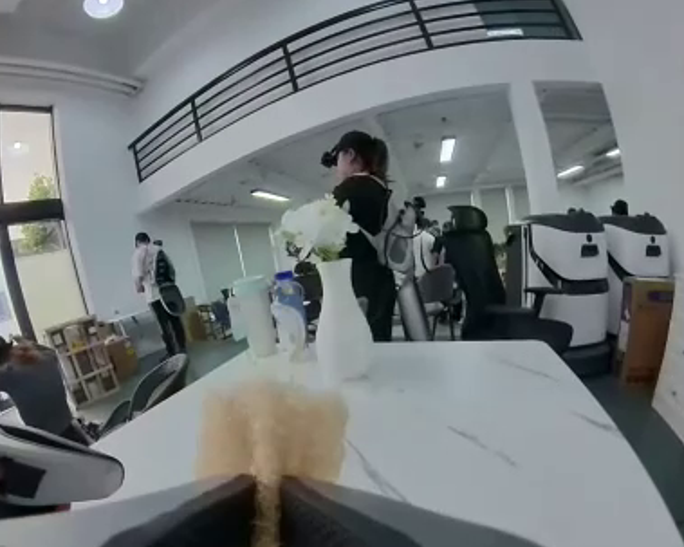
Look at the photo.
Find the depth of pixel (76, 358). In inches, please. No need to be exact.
Around 73 in
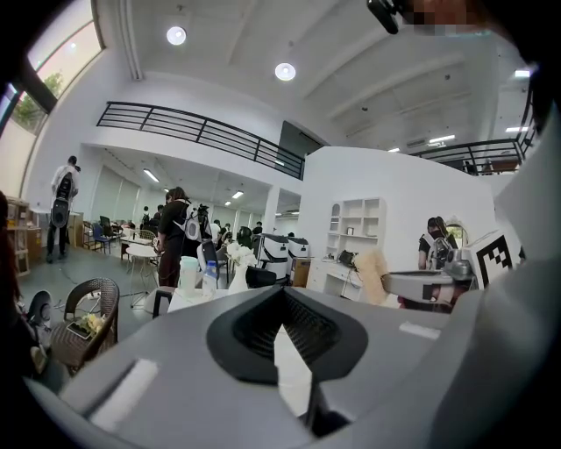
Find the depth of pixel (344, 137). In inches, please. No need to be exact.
Around 206 in
